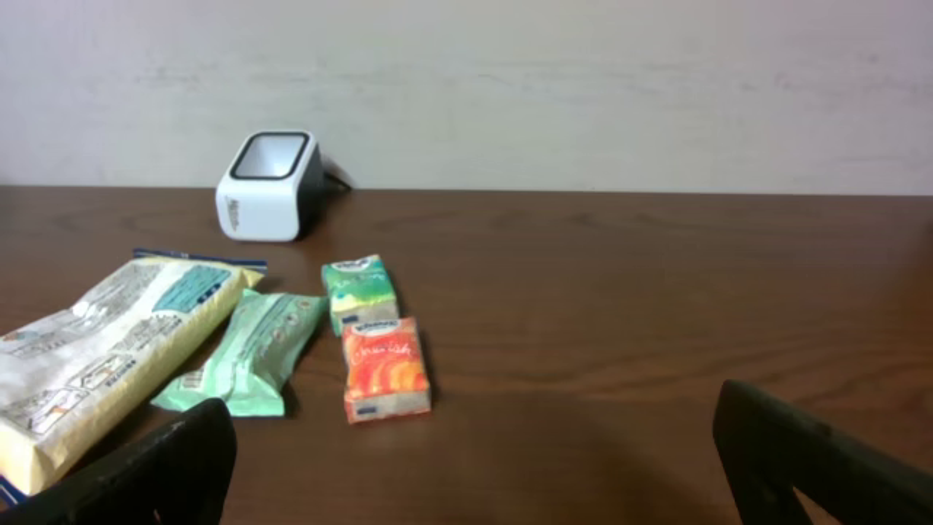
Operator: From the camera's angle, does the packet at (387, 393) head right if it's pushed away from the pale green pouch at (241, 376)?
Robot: Yes.
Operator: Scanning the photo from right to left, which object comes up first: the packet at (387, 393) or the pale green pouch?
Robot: The packet.
